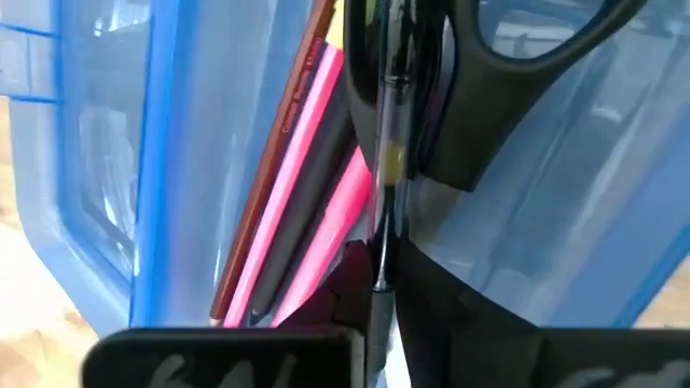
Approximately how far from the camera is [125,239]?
0.201m

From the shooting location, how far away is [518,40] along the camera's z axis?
0.304ft

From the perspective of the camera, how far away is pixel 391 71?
3.54 inches

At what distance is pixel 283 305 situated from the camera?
0.141 m

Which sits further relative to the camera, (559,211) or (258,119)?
(258,119)

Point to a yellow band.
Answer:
(389, 162)

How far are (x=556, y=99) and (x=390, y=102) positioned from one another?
0.044m

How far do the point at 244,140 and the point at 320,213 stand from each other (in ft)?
0.146

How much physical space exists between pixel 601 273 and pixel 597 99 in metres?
0.047

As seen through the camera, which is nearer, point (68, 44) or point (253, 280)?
point (253, 280)

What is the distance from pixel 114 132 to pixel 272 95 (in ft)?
0.359

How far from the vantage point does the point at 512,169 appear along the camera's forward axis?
100 millimetres

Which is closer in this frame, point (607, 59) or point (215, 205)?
point (607, 59)

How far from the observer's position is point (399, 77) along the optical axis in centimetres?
9.0

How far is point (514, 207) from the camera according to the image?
0.102 meters

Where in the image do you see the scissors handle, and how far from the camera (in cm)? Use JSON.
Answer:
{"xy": [518, 65], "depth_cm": 8.4}

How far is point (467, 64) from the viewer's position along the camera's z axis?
0.088 metres

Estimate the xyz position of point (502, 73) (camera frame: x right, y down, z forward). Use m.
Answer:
(0.038, -0.029, 0.085)

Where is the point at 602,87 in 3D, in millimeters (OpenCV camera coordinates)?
(64, -27, 87)

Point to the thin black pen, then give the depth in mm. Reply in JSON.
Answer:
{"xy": [380, 253], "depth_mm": 102}
